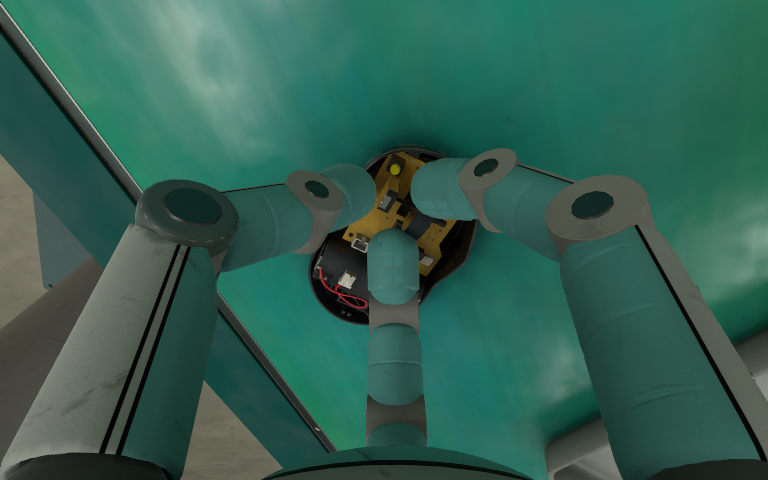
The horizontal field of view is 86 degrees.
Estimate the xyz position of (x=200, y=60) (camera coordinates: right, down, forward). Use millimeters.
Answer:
(-75, -73, 167)

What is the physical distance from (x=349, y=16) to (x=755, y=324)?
0.234 meters

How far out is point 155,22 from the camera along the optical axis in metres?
0.161

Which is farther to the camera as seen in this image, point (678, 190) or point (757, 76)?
point (678, 190)

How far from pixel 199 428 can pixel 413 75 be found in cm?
207.5

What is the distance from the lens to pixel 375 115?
0.555 ft

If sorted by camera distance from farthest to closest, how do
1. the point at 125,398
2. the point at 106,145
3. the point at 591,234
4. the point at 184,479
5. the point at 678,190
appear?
the point at 184,479 > the point at 106,145 > the point at 678,190 > the point at 591,234 > the point at 125,398

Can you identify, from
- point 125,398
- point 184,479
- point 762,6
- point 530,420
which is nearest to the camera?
point 125,398

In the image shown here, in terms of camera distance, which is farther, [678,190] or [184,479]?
[184,479]

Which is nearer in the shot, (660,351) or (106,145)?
(660,351)

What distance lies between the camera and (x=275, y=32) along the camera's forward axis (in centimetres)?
15.7

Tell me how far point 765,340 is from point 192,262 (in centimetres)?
24.7

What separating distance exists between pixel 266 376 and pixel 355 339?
7.6cm

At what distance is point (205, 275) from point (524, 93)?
13.1 cm

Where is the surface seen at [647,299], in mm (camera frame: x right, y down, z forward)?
(46, 10, 71)

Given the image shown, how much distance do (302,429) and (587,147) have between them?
0.270 m

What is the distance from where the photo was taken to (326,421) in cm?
30.0

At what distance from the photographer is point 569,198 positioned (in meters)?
0.099

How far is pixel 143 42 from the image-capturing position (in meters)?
0.166

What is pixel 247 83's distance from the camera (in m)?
0.169

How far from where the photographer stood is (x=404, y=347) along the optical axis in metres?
0.156

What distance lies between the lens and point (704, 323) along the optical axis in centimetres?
6.7

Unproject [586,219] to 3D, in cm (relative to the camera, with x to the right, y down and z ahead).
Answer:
(4.5, -0.5, 9.2)
